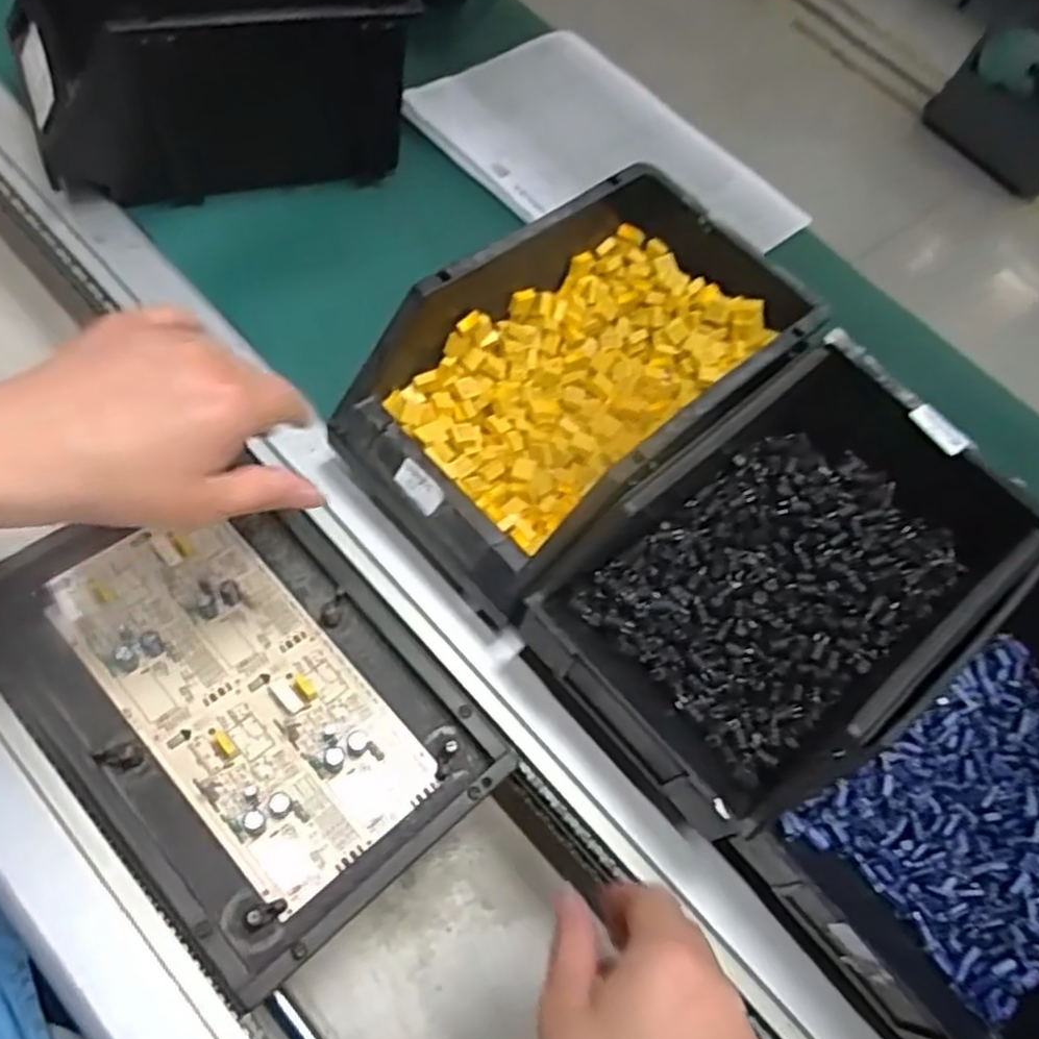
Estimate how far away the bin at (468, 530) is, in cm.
44.5
